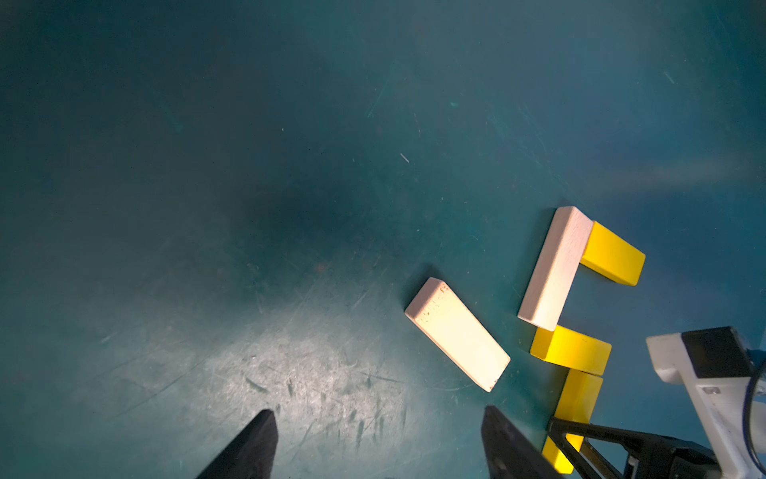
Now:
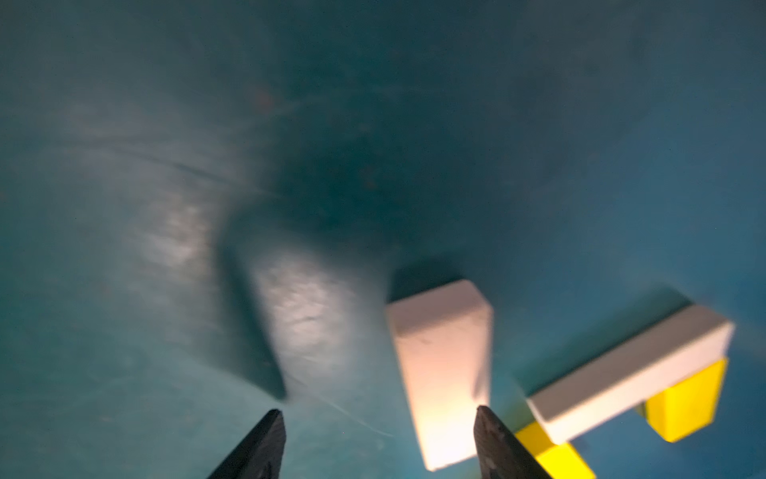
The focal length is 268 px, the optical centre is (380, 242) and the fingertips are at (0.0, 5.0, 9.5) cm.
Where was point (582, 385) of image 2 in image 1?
[535, 288]
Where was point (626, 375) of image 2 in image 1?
[550, 268]
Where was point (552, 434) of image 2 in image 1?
[543, 325]
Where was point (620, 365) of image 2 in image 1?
[544, 264]
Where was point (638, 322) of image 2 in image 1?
[539, 236]
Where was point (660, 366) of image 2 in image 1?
[560, 251]
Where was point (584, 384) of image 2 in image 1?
[535, 286]
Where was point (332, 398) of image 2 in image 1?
[411, 378]
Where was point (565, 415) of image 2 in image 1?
[537, 310]
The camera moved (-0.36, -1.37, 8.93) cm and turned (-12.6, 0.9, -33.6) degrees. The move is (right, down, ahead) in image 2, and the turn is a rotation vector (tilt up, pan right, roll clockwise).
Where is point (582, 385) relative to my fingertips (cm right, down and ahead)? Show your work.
Match in image 1: (535, 288)
Lens distortion: small
With the camera's turn undone = (535, 288) rotated by (12.6, -0.9, 33.6) degrees = (491, 304)
Parallax in x = 491 − 582 = -91 px
Pixels from centre = 491 − 380 = 111 px
Depth = (focal length × move right − pixels from centre × move ahead) / parallax = (268 × (-0.36) − 111 × 8.93) / (-91) = (-96.48 − 991.23) / (-91) = -1087.71 / (-91) = 12.0 cm
Right of the camera ≈ 9.1 cm
Down from the camera ≈ 6.0 cm
Offset = (right, down, depth) − fingertips = (9.1, 6.0, 12.0) − (0.0, 5.0, 9.5) = (9.1, 1.0, 2.5) cm
Between the fingers? no
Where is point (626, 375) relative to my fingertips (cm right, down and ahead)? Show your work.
Match in image 1: (550, 268)
Lens distortion: small
With the camera's turn undone = (550, 268) rotated by (12.6, -0.9, 33.6) degrees = (514, 297)
Parallax in x = 514 − 626 = -112 px
Pixels from centre = 514 − 380 = 134 px
Depth = (focal length × move right − pixels from centre × move ahead) / parallax = (268 × (-0.36) − 134 × 8.93) / (-112) = (-96.48 − 1196.62) / (-112) = -1293.1 / (-112) = 11.5 cm
Right of the camera ≈ 10.6 cm
Down from the camera ≈ 5.4 cm
Offset = (right, down, depth) − fingertips = (10.6, 5.4, 11.5) − (0.0, 5.0, 9.5) = (10.6, 0.4, 2.0) cm
Between the fingers? no
